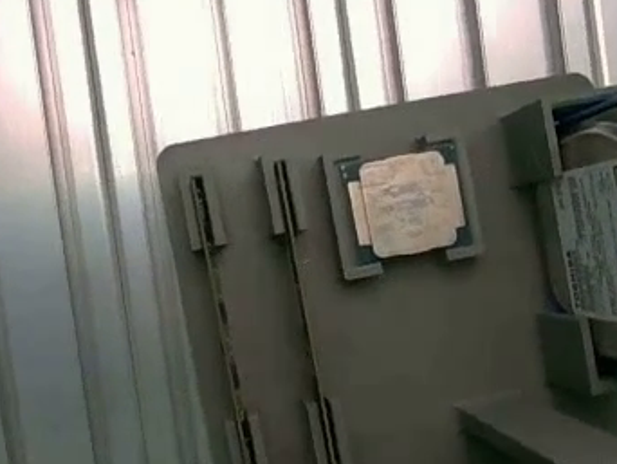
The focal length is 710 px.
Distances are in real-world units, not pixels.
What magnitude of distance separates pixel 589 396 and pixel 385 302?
0.106m

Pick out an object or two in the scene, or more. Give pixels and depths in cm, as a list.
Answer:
- ram (228, 354): 31.5 cm

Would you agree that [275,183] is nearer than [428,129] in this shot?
Yes

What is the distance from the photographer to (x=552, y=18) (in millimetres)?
357

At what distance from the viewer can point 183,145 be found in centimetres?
32.2

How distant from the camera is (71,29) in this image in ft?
1.063

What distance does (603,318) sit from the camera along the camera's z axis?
296 millimetres

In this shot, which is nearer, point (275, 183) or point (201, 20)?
point (275, 183)

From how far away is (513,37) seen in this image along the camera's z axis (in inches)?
13.86

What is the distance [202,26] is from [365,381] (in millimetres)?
180

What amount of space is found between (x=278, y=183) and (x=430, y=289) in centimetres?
8.9

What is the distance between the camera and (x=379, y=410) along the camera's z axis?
0.326 metres

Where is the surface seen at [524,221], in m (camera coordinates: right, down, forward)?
(0.099, -0.005, 0.341)

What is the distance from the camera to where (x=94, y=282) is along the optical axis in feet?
1.043

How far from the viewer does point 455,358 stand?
1.092 feet

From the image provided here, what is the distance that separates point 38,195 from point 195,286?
8.3 cm

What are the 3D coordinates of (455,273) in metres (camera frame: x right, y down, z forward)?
(0.067, 0.019, 0.335)
